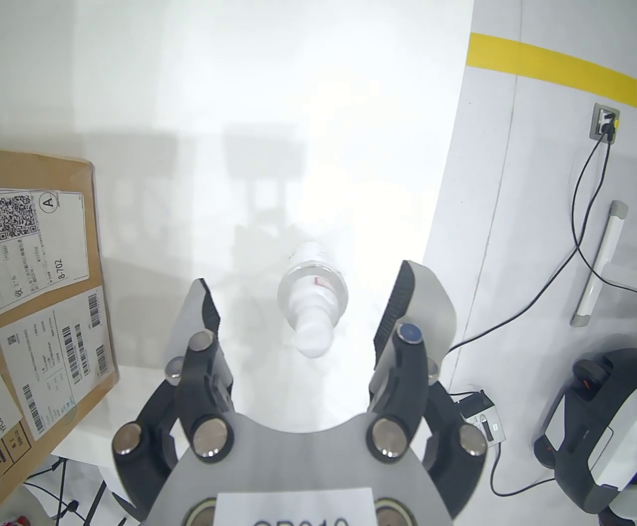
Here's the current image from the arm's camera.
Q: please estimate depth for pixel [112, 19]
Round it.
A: 7 inches.
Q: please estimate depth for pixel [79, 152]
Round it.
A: 8 inches.
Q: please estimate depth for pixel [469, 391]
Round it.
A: 38 inches.
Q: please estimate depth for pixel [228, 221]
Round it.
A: 8 inches.
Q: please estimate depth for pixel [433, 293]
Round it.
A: 3 inches.
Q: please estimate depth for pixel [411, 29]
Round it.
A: 7 inches.
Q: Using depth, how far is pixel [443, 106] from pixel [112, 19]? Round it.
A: 11 inches.
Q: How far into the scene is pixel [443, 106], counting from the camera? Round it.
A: 7 inches.
